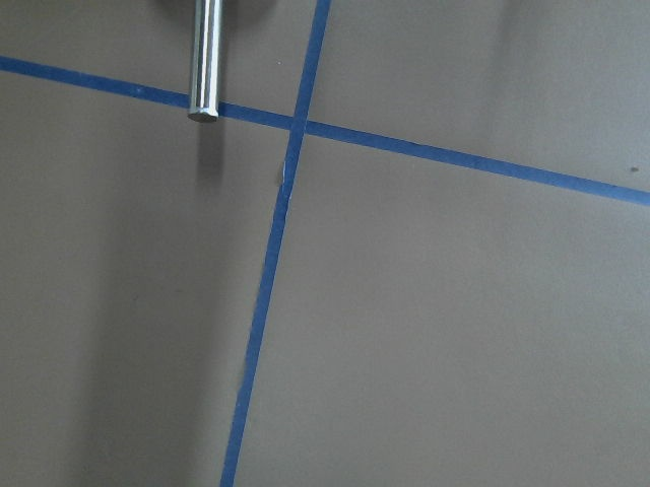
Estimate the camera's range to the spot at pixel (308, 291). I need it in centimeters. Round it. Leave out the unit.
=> 35
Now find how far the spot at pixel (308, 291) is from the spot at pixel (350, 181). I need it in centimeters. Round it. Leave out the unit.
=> 9
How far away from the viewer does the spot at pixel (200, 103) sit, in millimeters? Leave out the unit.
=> 286
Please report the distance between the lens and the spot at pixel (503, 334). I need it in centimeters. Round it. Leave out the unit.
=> 36
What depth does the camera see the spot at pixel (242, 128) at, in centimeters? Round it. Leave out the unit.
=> 34
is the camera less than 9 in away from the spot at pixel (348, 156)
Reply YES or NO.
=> NO
